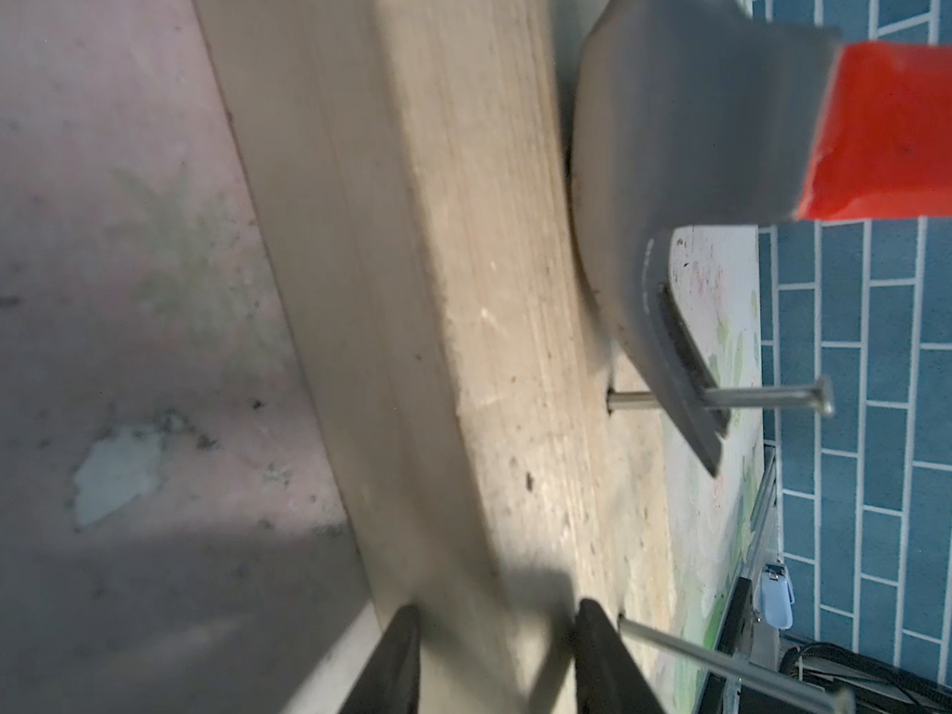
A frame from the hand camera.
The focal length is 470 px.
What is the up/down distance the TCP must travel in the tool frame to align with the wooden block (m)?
0.095 up

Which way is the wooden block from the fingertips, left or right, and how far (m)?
0.012 left

